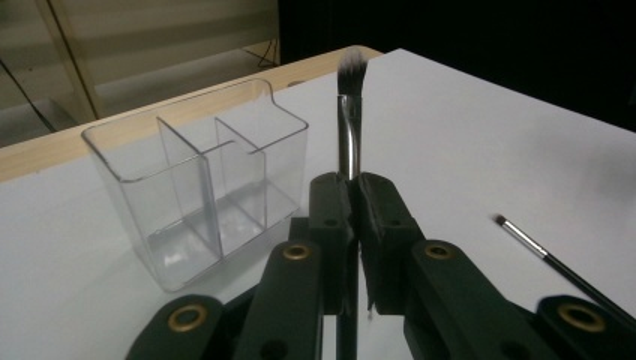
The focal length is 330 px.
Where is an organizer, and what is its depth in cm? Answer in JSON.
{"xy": [200, 158], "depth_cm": 17.4}
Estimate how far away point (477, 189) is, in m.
0.34
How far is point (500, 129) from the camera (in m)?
0.43
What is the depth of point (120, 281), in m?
0.22
